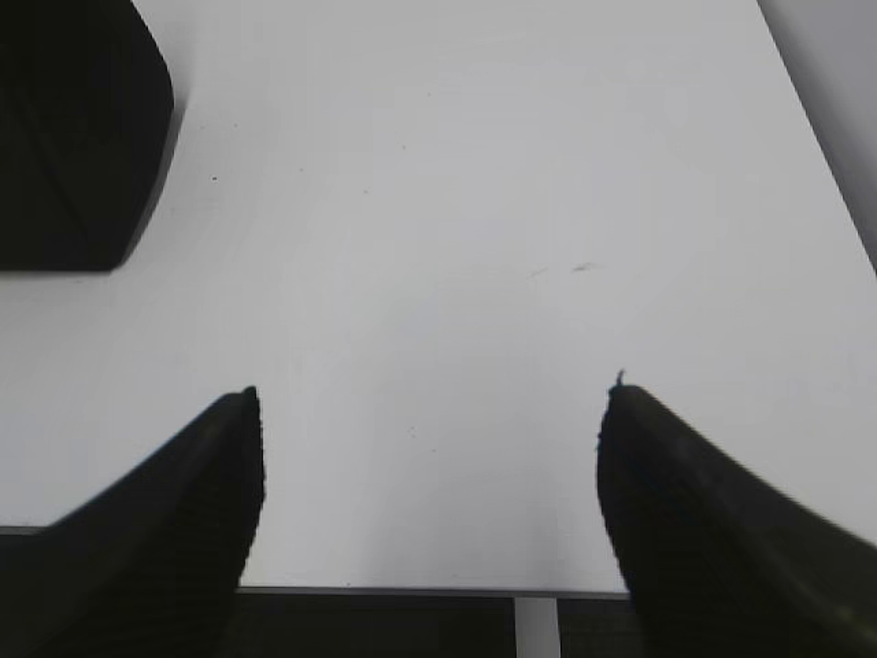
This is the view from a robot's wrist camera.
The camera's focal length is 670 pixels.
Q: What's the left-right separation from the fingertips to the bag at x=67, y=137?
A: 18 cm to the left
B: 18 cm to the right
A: A: 18 cm to the left
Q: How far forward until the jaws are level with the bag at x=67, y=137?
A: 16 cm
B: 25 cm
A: B: 25 cm
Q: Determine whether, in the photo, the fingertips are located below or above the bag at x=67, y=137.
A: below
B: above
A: A: below
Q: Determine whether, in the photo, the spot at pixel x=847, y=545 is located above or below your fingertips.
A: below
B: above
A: A: below
